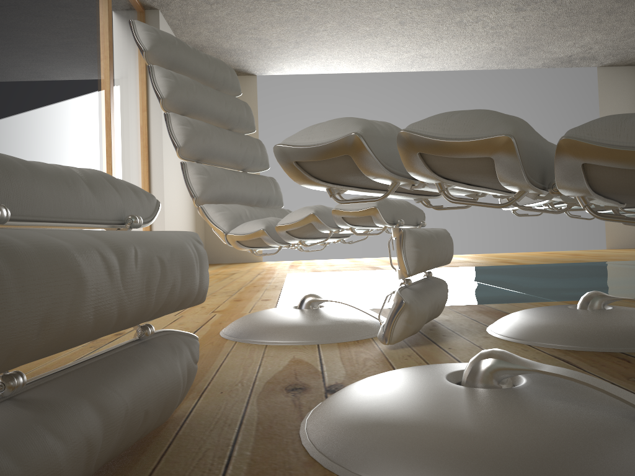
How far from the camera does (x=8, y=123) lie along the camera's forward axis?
8.64ft

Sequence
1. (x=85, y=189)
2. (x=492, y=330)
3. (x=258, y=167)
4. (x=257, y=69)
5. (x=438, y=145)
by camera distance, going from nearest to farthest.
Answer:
1. (x=438, y=145)
2. (x=85, y=189)
3. (x=492, y=330)
4. (x=258, y=167)
5. (x=257, y=69)

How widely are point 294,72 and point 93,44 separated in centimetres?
366

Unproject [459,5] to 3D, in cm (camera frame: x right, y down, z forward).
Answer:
(135, -206, 523)

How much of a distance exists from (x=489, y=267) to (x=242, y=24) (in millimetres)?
3353

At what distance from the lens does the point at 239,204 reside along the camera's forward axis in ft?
5.90

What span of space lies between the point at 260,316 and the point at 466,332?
600 millimetres

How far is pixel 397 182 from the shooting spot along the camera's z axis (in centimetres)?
70

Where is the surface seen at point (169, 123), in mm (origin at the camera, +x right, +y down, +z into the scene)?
(-433, -288, 1609)

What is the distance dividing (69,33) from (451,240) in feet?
9.31

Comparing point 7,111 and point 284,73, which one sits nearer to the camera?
point 7,111

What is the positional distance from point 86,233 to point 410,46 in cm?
622

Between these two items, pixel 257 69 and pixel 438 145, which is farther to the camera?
pixel 257 69

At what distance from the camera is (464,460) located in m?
0.60

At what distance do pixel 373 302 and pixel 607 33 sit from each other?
542 centimetres

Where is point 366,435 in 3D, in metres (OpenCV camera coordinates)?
(0.06, 0.27, 0.69)

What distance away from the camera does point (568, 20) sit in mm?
5692

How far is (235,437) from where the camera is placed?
789mm

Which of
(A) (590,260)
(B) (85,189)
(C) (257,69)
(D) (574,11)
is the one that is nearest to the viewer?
(B) (85,189)

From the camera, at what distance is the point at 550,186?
62 centimetres

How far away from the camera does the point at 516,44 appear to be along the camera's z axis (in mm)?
6391

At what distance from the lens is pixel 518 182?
57 cm

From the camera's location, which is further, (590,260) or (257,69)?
(257,69)
